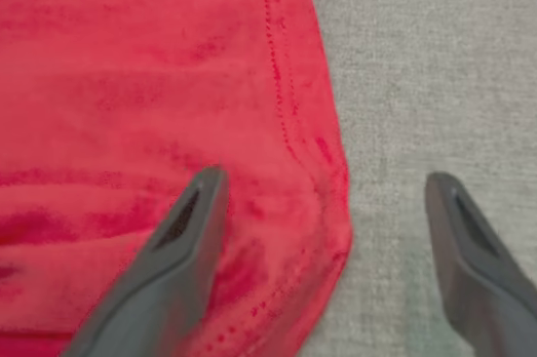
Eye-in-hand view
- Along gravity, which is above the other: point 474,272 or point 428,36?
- point 474,272
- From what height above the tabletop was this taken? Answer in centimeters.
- ~10.3 cm
